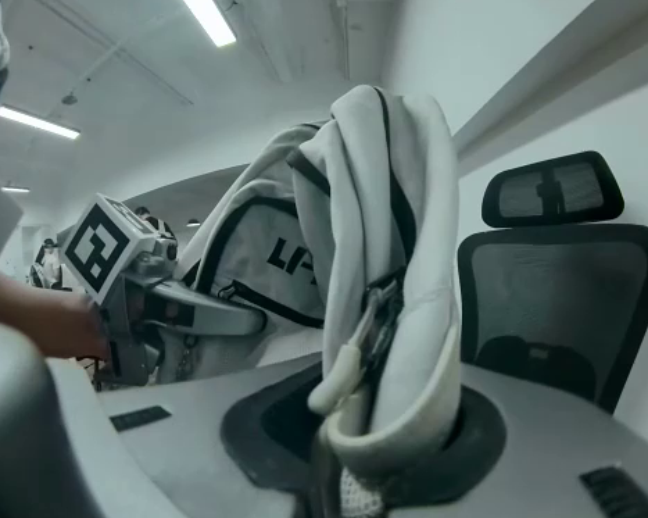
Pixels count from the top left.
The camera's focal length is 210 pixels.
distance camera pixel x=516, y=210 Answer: Estimated at 38 cm.
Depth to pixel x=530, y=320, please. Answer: Roughly 36 cm from the viewpoint.
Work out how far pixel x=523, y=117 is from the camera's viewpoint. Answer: About 44 cm.
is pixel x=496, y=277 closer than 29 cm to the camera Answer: no
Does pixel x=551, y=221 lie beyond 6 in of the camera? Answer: yes
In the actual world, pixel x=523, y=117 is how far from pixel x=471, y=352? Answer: My estimate is 86 cm.
